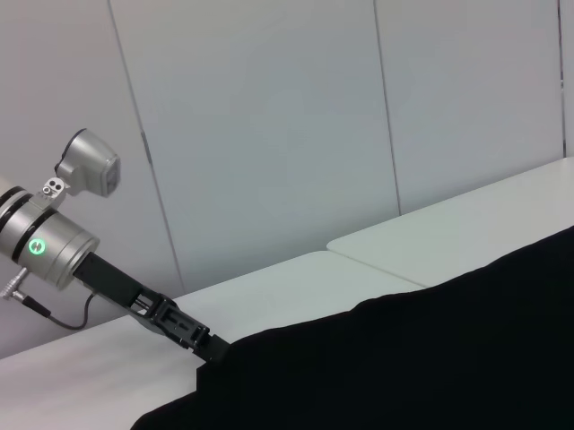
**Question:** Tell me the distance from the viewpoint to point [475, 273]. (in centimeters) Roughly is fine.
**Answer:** 64 cm or so.

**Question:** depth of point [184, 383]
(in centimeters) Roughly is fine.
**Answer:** Roughly 52 cm.

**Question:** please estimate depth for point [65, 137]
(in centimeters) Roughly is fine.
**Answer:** The camera is 73 cm from point [65, 137].

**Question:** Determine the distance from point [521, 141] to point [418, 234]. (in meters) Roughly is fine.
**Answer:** 0.39 m

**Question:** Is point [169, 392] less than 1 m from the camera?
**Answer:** Yes.

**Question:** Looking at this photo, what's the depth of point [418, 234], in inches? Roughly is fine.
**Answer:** 32 in or so.

